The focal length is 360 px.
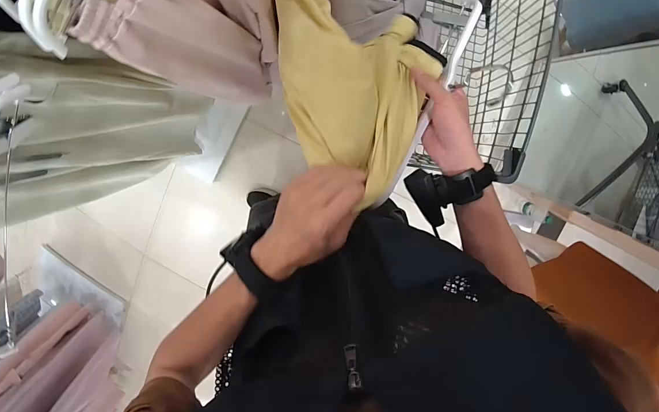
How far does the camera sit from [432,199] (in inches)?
16.05

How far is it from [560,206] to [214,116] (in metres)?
1.508

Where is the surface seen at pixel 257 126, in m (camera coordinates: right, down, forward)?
(-0.278, -0.303, 1.316)

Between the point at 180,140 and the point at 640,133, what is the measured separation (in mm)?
2137

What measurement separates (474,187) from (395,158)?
98mm

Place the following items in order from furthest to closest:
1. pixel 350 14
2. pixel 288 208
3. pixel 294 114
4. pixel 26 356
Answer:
1. pixel 26 356
2. pixel 350 14
3. pixel 294 114
4. pixel 288 208

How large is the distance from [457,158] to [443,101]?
65mm

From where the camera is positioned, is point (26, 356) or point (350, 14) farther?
point (26, 356)

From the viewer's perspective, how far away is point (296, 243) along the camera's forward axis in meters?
0.352

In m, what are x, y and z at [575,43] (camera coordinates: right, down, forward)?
(1.082, -0.647, 1.133)

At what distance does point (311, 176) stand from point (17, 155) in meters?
0.507

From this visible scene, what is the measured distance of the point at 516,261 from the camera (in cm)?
37.7

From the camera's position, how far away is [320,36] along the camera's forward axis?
35.2cm

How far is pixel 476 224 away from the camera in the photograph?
0.383 m

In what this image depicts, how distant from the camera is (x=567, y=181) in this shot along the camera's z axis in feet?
4.394

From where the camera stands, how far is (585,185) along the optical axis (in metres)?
1.345

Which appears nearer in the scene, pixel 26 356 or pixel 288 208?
pixel 288 208

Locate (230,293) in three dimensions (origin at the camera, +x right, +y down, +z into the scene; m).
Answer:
(-0.106, 0.098, 0.370)

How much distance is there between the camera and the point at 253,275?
1.273ft

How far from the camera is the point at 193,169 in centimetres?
135.7

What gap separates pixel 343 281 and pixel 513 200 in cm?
134.2

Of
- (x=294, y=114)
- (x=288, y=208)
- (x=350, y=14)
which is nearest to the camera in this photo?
(x=288, y=208)

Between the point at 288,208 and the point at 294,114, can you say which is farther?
the point at 294,114
